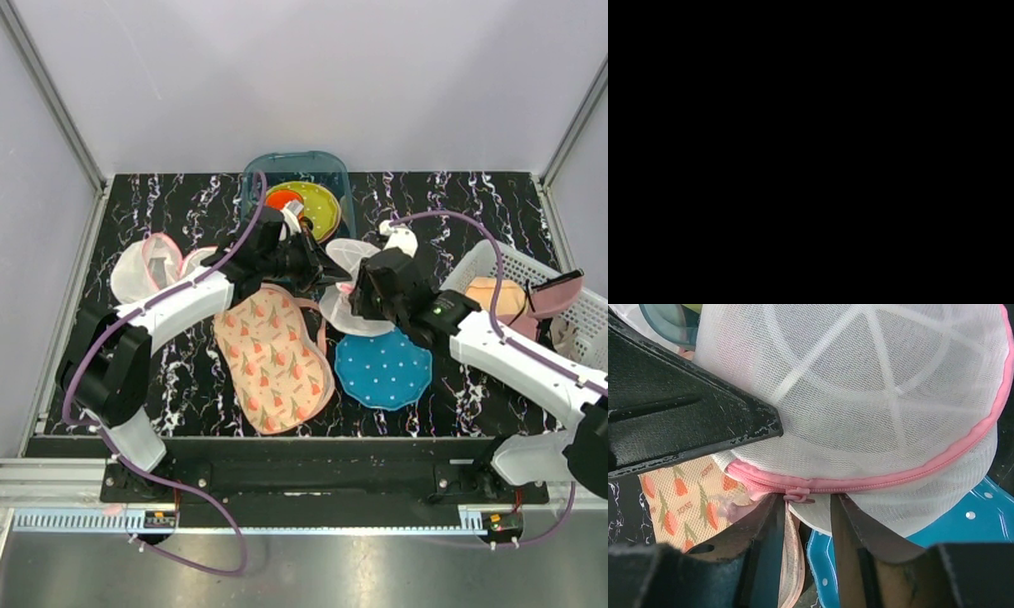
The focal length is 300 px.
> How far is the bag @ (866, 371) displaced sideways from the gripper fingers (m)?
right 0.028 meters
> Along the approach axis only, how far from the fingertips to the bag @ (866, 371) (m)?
~0.036 meters
